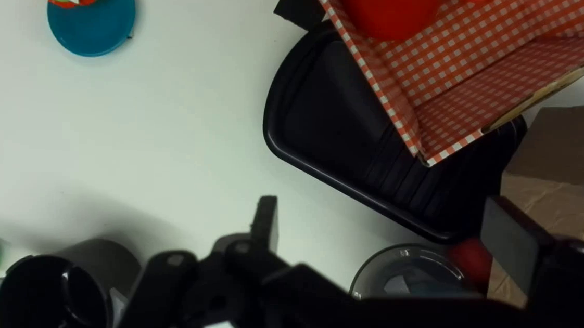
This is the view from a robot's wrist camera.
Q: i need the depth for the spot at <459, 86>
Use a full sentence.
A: The camera is separated from the spot at <459, 86> by 13.6 inches.
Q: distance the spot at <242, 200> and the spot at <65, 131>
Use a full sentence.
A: The direct distance between the spot at <242, 200> and the spot at <65, 131> works out to 8.7 inches.
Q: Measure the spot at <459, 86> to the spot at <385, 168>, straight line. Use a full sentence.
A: The spot at <459, 86> and the spot at <385, 168> are 4.3 inches apart.
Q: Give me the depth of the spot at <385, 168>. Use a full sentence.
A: Relative to the camera, the spot at <385, 168> sits at a depth of 15.9 inches.
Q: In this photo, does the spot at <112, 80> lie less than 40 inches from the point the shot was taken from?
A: Yes.
